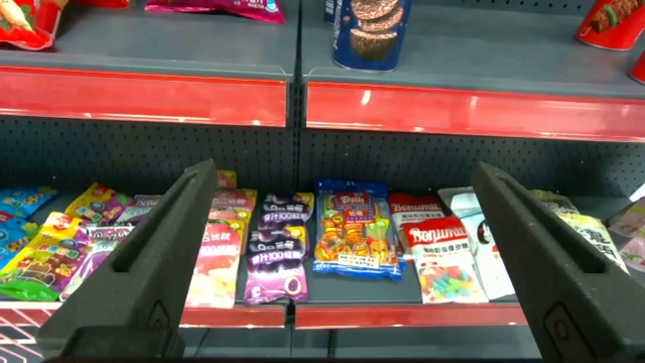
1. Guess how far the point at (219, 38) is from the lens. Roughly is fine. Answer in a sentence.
Looking through the camera, the point at (219, 38) is about 34 cm away.
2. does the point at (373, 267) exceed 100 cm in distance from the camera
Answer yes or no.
No.
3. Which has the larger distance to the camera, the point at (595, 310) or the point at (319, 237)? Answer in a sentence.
In terms of distance to the camera, between the point at (595, 310) and the point at (319, 237) the larger belongs to the point at (319, 237).
